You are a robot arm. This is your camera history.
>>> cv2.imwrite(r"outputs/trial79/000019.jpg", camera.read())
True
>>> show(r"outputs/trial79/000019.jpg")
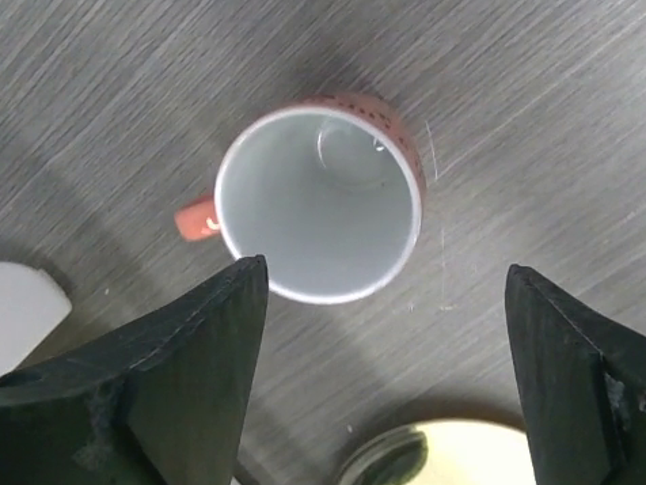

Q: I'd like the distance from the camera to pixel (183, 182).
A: 11.8 inches
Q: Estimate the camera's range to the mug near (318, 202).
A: 10.3 inches
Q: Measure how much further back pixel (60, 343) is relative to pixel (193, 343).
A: 9.9 inches
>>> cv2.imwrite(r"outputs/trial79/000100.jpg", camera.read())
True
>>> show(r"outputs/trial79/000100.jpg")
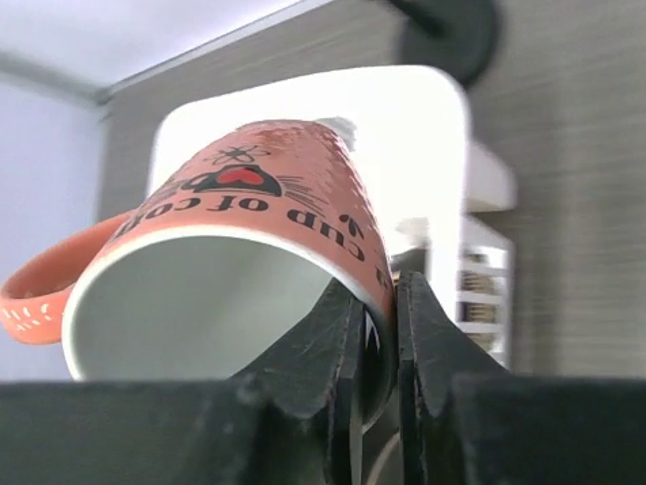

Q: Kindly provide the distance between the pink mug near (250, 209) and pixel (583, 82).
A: 15.9 inches
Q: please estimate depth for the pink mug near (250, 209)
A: 4.5 inches
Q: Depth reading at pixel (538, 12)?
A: 18.4 inches
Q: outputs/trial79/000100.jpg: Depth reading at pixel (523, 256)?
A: 17.7 inches
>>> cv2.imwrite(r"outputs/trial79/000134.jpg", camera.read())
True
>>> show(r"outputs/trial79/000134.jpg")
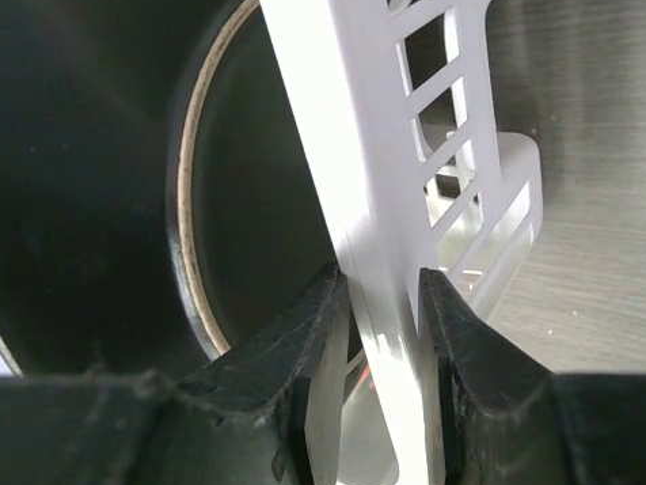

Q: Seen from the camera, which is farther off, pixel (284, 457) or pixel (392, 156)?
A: Pixel (392, 156)
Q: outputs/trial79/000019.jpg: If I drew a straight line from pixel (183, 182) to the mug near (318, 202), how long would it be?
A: 3.0 inches
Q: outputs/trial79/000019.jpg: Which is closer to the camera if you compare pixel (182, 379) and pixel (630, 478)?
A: Pixel (630, 478)
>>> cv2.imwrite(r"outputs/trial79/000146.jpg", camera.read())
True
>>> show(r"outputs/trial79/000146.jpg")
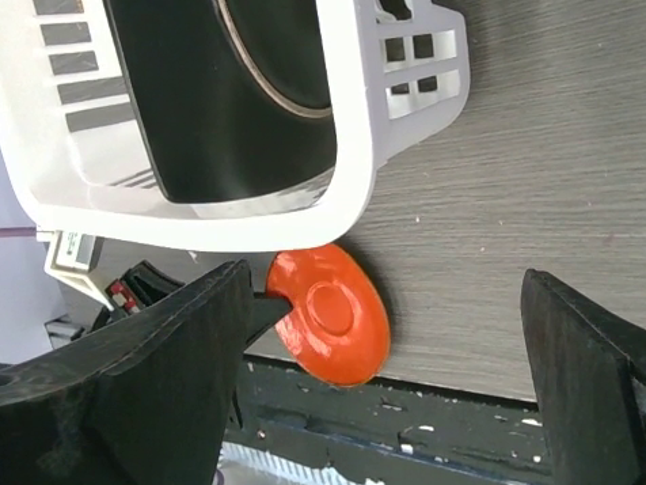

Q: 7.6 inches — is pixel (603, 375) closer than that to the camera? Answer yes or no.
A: Yes
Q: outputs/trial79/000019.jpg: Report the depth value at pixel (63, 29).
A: 11.2 inches
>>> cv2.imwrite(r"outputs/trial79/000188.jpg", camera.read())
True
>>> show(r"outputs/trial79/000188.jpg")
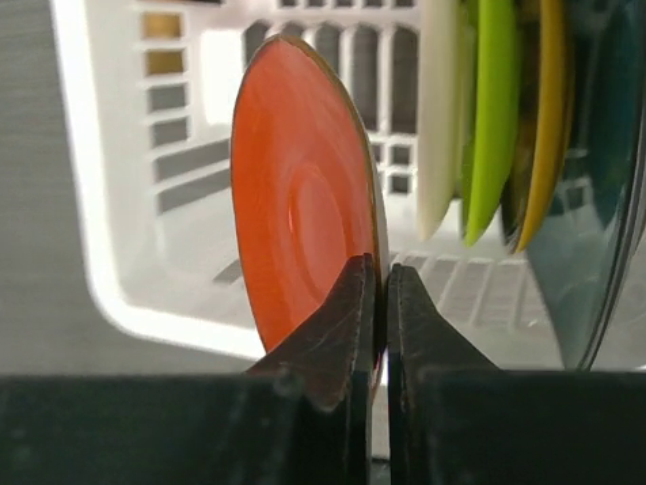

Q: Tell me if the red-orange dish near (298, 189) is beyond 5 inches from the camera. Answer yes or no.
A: Yes
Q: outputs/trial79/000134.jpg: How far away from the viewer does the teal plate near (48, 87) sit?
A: 4.5 inches
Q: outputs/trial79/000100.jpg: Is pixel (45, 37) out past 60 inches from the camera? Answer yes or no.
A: No
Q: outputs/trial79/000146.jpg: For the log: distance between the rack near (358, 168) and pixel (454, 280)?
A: 7.6 inches
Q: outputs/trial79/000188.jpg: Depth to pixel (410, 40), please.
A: 14.1 inches
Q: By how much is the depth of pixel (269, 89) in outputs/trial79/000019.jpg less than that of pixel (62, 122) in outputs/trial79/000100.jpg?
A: 27.6 inches
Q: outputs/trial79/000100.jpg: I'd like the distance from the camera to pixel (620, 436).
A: 1.2 inches
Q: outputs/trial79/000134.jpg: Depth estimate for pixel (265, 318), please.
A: 6.4 inches
